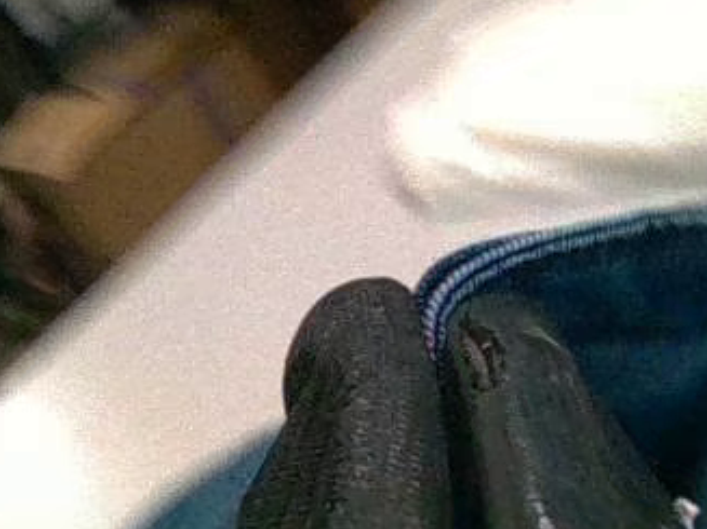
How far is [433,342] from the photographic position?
0.274 ft

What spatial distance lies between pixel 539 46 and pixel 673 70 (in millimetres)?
94

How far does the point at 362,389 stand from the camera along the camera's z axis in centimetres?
6.9

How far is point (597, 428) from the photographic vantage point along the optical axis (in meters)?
0.067

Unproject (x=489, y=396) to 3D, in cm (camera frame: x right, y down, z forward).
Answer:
(1.1, 1.1, 7.1)

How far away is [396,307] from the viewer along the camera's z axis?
8.2cm

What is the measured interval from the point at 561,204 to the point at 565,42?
98 millimetres

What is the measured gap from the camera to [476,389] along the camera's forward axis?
7.3 cm

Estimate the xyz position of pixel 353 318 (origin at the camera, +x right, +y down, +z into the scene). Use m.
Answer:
(0.000, 0.005, 0.079)

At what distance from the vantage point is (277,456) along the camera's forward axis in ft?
0.222

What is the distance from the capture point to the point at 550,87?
1.372 ft

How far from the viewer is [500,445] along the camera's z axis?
0.215ft

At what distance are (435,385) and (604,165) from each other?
333mm

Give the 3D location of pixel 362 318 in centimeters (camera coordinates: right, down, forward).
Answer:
(0.1, 0.5, 7.9)

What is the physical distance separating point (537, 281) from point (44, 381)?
1.422ft

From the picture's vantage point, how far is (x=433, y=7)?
0.608m

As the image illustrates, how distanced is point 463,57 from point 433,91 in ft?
0.088
